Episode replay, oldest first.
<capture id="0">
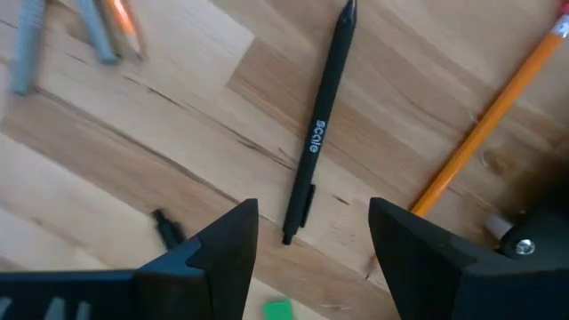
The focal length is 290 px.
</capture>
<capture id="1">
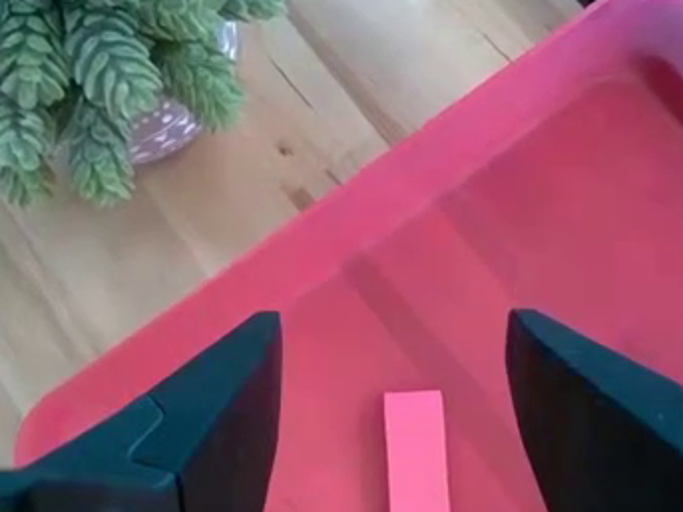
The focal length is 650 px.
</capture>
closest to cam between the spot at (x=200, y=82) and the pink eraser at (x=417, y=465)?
The spot at (x=200, y=82) is nearer.
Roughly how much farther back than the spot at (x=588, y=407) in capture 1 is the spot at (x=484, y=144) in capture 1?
Just about 17.2 cm.
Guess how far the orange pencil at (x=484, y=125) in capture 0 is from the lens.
I'd say 16.0 cm.
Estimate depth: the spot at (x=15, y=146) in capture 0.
It's about 17.3 cm away.
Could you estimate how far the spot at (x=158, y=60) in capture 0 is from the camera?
Maybe 15.7 cm.
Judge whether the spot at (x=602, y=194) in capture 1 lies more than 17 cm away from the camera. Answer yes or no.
Yes
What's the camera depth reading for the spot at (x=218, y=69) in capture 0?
It's 15.9 cm away.
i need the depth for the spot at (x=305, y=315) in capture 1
Roughly 25.3 cm from the viewpoint.
